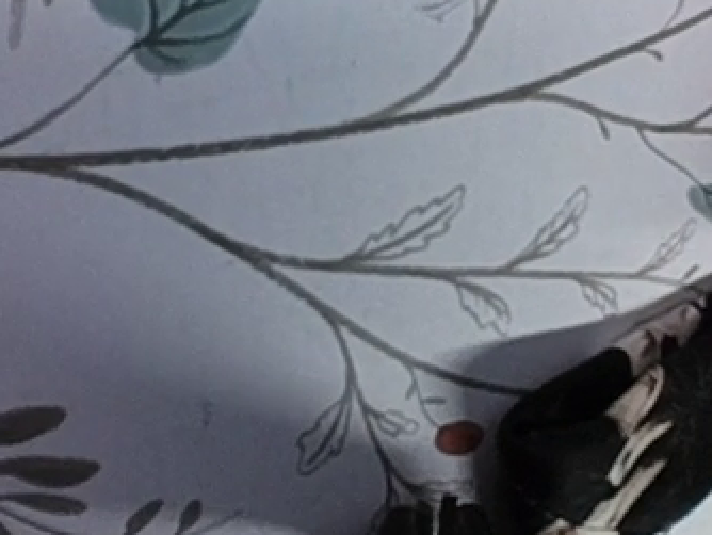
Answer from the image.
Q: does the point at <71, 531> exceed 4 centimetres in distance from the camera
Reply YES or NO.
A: YES
